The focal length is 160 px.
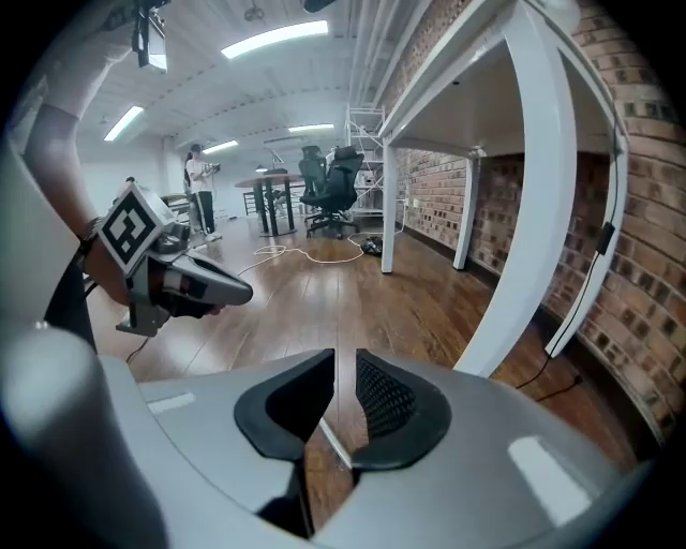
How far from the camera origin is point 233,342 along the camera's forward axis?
478mm

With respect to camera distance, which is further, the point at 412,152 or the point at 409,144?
the point at 412,152

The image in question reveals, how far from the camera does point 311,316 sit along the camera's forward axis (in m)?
0.615

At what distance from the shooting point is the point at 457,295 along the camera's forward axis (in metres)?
0.692

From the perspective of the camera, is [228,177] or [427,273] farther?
[228,177]

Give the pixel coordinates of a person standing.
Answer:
[197, 194]

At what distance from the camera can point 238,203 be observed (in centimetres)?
522.1

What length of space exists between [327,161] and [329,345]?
8.671ft

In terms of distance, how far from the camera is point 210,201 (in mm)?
2055

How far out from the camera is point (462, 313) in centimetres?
57.4

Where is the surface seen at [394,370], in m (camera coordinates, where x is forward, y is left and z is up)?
(0.075, -0.026, -0.052)

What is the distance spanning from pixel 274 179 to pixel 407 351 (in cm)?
217.1

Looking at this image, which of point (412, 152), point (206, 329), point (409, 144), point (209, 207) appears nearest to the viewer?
point (206, 329)

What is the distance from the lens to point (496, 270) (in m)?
0.672

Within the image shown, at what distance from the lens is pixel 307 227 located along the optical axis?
2.401 metres

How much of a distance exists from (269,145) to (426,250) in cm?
614.6

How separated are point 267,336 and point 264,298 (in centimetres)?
25.9

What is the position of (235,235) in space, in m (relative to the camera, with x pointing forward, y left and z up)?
(2.286, 1.767, 0.573)
